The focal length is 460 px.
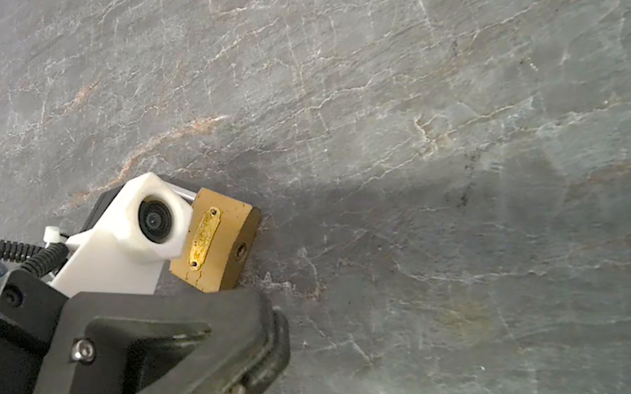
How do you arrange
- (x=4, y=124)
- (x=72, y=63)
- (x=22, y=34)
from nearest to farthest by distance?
(x=72, y=63)
(x=4, y=124)
(x=22, y=34)

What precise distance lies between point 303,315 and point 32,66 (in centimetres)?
42.1

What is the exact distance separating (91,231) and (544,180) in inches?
7.83

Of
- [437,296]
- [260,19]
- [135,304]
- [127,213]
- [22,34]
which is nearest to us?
[135,304]

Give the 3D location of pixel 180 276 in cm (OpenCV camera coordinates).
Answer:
(-8.5, 4.7, 27.6)

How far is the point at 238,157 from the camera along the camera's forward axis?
0.301 m

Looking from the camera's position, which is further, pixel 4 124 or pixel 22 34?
pixel 22 34

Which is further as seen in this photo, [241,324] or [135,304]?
[135,304]

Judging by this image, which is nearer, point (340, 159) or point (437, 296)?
point (437, 296)

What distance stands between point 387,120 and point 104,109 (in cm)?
25.3

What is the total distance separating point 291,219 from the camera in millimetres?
271

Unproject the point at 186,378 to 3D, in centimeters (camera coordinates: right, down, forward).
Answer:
(-3.3, 4.4, 11.2)

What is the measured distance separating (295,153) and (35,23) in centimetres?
40.6

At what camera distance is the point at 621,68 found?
226 mm

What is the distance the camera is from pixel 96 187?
1.176 feet

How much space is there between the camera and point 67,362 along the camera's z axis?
0.424 feet

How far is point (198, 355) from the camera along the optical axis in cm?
11.5

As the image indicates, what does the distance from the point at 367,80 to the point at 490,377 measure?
15.5cm

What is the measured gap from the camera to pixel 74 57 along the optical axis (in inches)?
16.84

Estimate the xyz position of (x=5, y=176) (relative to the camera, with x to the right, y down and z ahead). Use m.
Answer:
(-0.327, -0.022, 0.430)

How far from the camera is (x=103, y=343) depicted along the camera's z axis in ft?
0.454

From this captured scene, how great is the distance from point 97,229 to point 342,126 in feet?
0.487

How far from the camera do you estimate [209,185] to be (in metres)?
0.305
